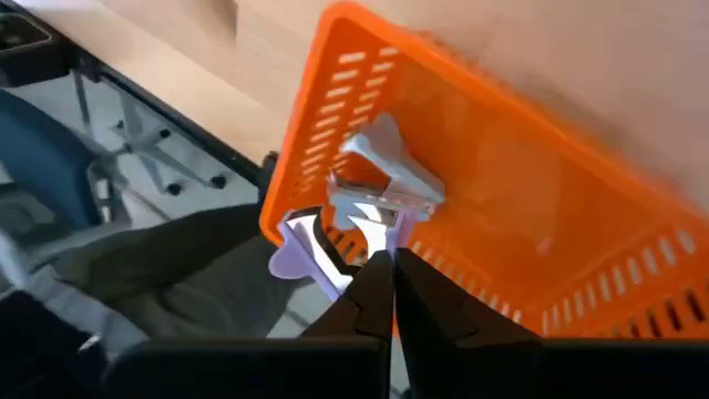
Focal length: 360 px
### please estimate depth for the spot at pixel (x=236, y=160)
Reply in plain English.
Along the camera's viewing axis, the spot at pixel (x=236, y=160) is 246 millimeters out.

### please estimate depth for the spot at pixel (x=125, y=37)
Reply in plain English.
Along the camera's viewing axis, the spot at pixel (x=125, y=37) is 233 millimeters out.

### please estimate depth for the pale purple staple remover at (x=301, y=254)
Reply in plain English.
Along the camera's viewing axis, the pale purple staple remover at (x=301, y=254) is 129 millimeters out.

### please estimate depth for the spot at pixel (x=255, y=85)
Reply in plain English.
Along the camera's viewing axis, the spot at pixel (x=255, y=85) is 205 millimeters out.

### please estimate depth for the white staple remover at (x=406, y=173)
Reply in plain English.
Along the camera's viewing axis, the white staple remover at (x=406, y=173) is 162 millimeters out.

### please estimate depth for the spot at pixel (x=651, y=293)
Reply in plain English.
Along the camera's viewing axis, the spot at pixel (x=651, y=293) is 136 millimeters out.

